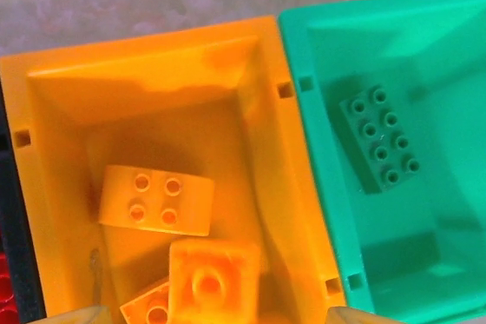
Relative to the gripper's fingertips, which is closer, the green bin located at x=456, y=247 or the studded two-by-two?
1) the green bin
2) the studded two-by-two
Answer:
2
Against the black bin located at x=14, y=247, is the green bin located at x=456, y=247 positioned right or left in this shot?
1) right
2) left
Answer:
1
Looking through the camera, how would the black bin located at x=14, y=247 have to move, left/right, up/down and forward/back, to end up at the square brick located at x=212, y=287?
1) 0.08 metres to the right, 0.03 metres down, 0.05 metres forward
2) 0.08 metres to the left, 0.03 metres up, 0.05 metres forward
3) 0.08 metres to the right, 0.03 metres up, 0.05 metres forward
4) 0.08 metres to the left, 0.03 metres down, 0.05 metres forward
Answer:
1
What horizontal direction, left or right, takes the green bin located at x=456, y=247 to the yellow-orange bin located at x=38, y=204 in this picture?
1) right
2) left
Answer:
2
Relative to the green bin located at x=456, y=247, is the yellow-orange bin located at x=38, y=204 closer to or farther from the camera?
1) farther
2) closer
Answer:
2
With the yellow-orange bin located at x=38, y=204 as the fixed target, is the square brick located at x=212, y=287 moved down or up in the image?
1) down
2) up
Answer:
2
